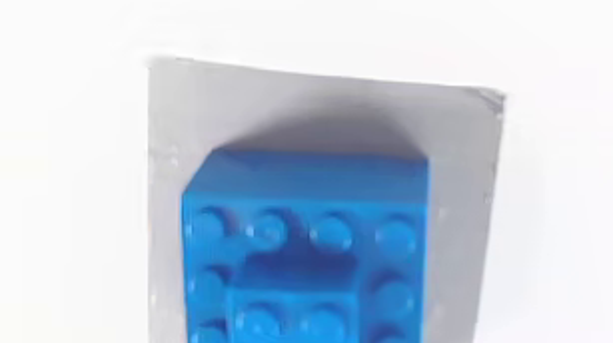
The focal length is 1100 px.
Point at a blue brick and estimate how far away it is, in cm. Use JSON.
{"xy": [308, 286], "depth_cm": 13.7}
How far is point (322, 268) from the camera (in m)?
0.140
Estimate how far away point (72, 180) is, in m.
0.163
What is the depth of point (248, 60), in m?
0.154
